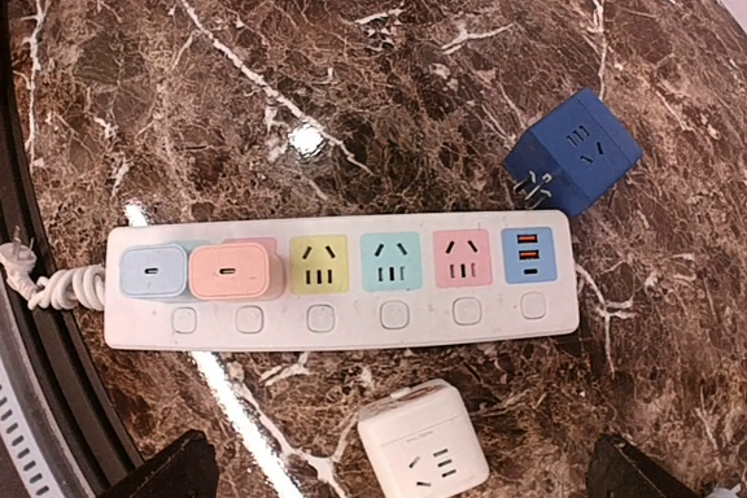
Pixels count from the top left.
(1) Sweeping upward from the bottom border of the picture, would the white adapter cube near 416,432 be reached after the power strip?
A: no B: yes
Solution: A
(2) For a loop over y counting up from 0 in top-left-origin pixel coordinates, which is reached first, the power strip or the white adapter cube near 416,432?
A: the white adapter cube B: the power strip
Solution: B
